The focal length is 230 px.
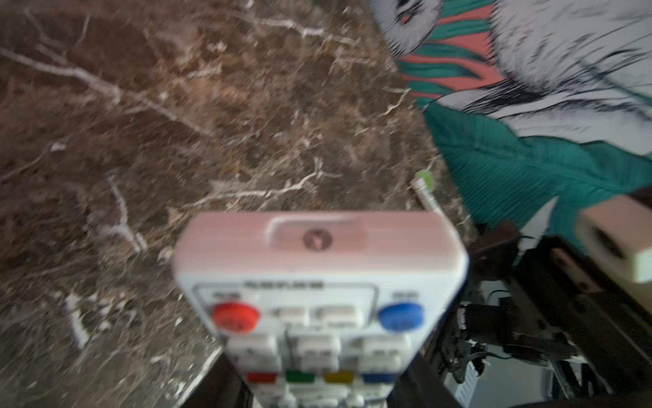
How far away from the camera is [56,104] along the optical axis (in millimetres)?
203

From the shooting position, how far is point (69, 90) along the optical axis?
0.210m

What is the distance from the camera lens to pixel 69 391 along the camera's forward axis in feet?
0.551

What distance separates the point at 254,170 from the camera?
0.293m

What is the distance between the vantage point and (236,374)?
7.3cm

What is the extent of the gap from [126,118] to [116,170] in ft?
0.170

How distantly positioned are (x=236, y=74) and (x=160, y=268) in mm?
243

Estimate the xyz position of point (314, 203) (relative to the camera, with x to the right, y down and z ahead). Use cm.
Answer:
(-0.7, 0.9, 33.3)

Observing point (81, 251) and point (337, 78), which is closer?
point (81, 251)

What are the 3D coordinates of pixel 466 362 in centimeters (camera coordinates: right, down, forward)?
(27.1, 28.5, 42.0)

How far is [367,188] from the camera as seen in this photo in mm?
405

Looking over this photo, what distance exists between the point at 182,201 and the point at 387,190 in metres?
0.335

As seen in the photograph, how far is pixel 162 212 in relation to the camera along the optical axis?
227 millimetres

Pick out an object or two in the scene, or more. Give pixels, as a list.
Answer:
- remote control (318, 300)

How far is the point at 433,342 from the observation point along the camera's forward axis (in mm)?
403

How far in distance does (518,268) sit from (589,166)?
46.3cm

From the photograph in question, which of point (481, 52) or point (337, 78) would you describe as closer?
point (337, 78)

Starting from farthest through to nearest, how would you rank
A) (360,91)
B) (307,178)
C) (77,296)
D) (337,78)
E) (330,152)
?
(360,91) > (337,78) > (330,152) > (307,178) > (77,296)
